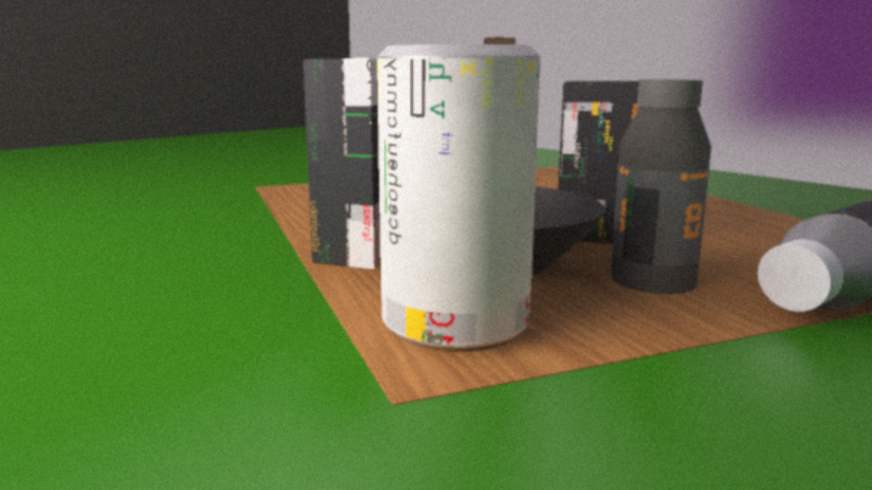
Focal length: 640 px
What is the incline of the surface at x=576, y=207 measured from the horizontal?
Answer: Approximately 56 deg.
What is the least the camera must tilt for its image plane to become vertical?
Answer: Approximately 16 deg.
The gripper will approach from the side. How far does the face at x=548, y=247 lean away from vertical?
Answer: Approximately 40 deg.
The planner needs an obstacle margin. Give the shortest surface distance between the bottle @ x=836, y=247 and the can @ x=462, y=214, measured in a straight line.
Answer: Approximately 0.107 m.
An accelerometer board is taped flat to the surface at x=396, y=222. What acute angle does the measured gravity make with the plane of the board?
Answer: Approximately 0 deg.
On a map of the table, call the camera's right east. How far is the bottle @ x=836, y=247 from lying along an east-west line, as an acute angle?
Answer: Approximately 38 deg.
